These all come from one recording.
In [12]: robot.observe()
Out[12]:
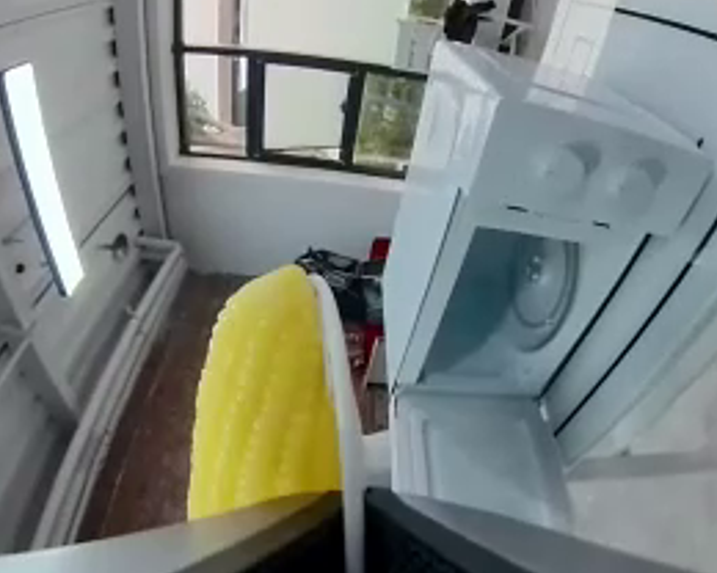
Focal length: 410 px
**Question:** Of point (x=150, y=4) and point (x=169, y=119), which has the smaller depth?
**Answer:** Point (x=150, y=4)

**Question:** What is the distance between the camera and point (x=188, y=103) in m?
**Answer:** 3.34 m

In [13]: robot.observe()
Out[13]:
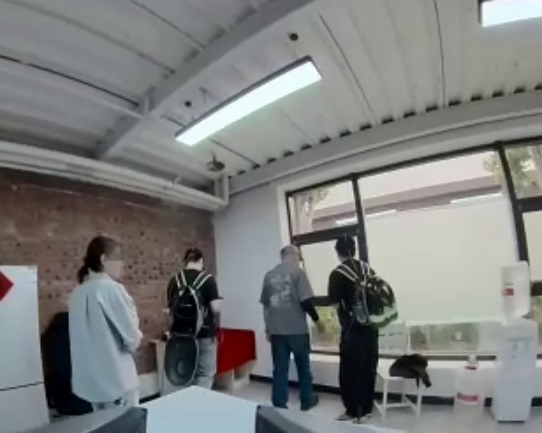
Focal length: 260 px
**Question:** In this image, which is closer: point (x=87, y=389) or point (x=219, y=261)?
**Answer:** Point (x=87, y=389)

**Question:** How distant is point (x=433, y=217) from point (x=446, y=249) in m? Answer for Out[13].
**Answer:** 0.36 m

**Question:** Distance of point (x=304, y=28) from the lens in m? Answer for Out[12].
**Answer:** 2.97 m

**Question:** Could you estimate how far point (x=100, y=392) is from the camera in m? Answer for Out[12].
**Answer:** 2.50 m

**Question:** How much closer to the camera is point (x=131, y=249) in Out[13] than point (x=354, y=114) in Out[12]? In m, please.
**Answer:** 0.62 m

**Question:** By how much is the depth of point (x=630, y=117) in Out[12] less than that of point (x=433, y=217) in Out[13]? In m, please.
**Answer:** 2.54 m

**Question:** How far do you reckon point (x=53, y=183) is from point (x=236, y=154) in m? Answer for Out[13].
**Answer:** 2.13 m

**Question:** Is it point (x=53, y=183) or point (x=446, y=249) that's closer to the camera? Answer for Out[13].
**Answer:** Point (x=53, y=183)

